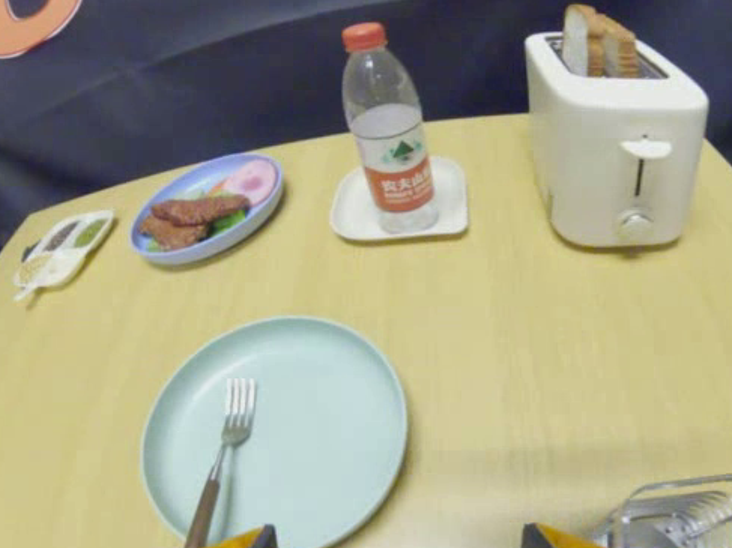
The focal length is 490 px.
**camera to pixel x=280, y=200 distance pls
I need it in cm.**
58.2 cm

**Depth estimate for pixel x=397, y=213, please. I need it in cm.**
45.3 cm

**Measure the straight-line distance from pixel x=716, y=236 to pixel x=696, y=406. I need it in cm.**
21.4 cm

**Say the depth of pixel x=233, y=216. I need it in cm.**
55.1 cm

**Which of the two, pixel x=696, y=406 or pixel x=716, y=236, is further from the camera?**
pixel x=716, y=236

